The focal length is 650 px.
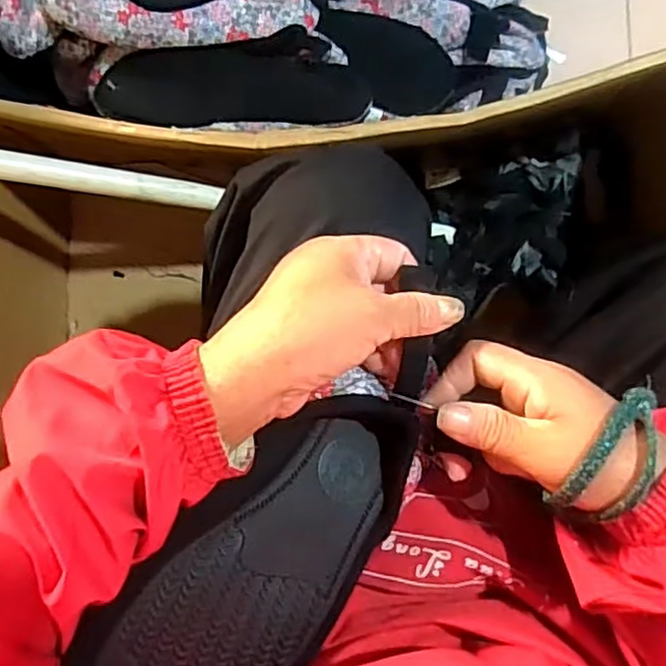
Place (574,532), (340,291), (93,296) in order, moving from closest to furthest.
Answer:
1. (340,291)
2. (574,532)
3. (93,296)

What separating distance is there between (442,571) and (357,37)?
1.769ft

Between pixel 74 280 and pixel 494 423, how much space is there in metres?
0.647

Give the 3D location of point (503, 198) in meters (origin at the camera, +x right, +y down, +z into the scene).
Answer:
(0.199, -0.158, 0.752)

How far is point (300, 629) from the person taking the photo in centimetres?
33.9

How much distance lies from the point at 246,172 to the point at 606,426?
27.3 centimetres

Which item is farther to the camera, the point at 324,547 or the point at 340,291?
the point at 324,547

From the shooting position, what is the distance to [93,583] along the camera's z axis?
28.8cm

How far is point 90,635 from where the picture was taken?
0.311 metres

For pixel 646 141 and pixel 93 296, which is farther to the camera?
pixel 93 296

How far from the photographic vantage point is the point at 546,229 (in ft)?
2.506

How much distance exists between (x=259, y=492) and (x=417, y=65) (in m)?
0.510

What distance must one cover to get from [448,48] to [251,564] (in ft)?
1.907

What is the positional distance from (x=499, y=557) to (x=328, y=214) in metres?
0.218

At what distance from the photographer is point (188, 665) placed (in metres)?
0.319

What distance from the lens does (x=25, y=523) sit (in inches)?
11.03

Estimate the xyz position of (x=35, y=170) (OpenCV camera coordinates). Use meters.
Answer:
(-0.256, -0.141, 0.559)

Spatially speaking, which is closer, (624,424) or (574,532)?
(624,424)

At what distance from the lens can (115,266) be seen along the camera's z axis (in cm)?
81.9

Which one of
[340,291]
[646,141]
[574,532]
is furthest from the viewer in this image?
[646,141]

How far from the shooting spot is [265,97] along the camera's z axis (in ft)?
2.062

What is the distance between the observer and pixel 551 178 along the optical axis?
750mm

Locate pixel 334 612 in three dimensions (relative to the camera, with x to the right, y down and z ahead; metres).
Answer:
(0.001, 0.144, 0.349)
